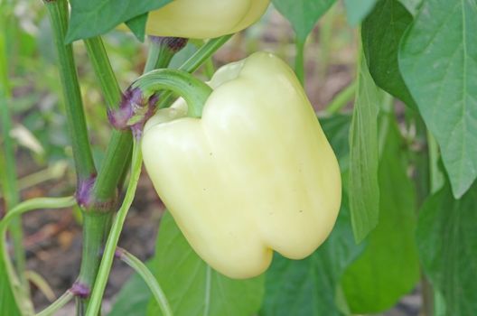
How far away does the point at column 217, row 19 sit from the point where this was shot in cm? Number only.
53.4
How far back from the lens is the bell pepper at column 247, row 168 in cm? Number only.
53.8
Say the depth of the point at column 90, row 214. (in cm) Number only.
59.2
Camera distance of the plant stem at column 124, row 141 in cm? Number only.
57.0
